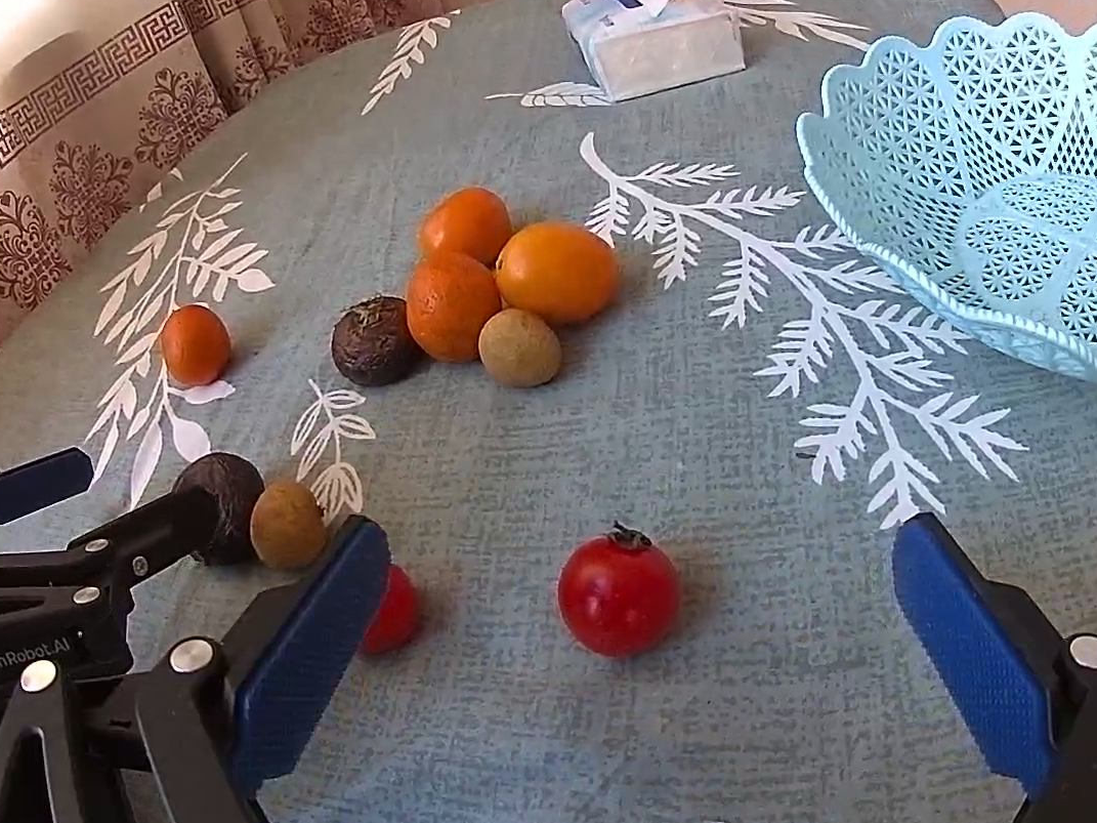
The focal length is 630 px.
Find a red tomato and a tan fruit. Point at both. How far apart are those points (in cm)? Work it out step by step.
Red tomato: pixel (617, 587), depth ~ 13.3 cm
Tan fruit: pixel (519, 352), depth ~ 20.3 cm
Gap in the image plane ~ 6.2 cm
Depth gap = 20.3 - 13.3 = 7.0 cm
Total distance = sqrt(gap in the image plane**2 + depth gap**2) = sqrt(6.2**2 + 7.0**2) = 9.4 cm
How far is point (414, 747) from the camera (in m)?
0.126
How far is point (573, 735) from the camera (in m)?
0.125
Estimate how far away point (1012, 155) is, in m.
0.235
